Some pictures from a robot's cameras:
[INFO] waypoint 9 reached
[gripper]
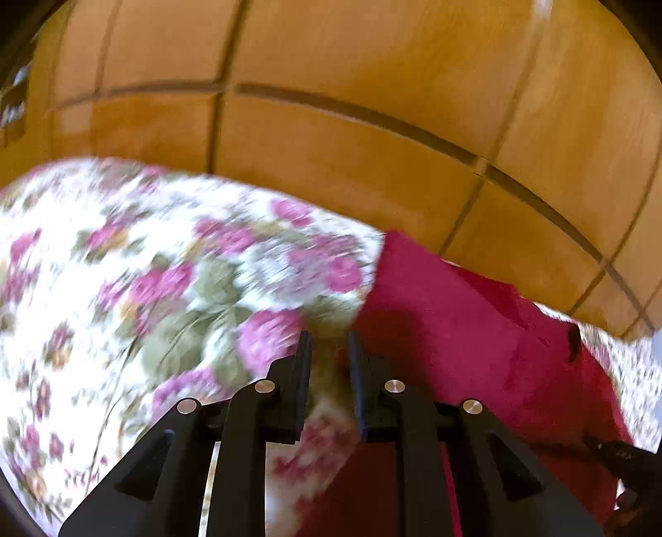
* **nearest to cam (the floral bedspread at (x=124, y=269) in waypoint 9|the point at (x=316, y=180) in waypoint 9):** The floral bedspread at (x=124, y=269) in waypoint 9
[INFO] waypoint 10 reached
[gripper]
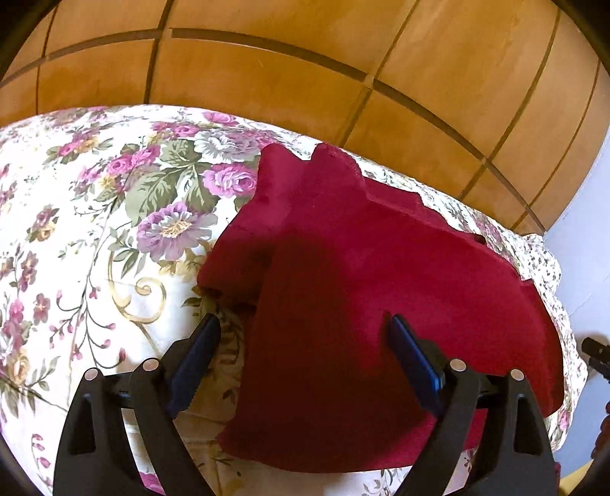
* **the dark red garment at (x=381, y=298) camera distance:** 13.8 centimeters
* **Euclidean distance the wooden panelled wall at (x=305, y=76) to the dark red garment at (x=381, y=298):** 39.4 centimeters
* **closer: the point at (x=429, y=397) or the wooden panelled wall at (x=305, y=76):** The point at (x=429, y=397)
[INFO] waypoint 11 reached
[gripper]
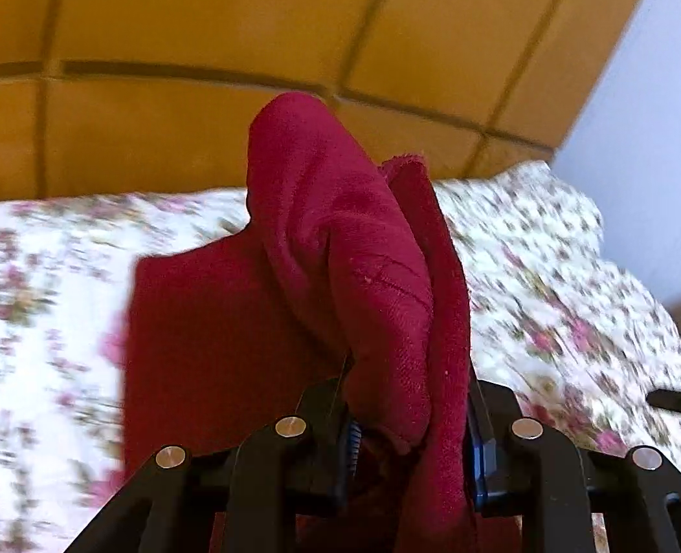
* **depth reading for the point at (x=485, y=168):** 89.2 centimeters
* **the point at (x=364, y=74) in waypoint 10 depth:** 32.8 centimeters
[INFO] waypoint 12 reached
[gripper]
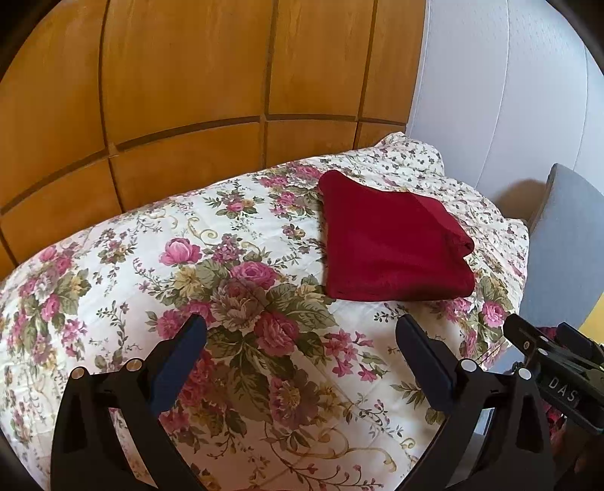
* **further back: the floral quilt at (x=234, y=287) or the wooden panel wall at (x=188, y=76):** The wooden panel wall
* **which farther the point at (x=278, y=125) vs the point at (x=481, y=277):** The point at (x=278, y=125)
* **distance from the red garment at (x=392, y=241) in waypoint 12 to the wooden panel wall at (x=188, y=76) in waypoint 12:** 55.7 centimeters
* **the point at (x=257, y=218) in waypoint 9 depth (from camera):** 26.4 centimeters
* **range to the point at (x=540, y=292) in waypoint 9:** 39.3 centimeters
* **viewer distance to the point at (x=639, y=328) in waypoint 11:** 63.9 centimeters
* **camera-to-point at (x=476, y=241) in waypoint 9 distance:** 36.6 centimeters
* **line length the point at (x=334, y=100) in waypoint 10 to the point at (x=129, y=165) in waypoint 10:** 36.2 centimeters
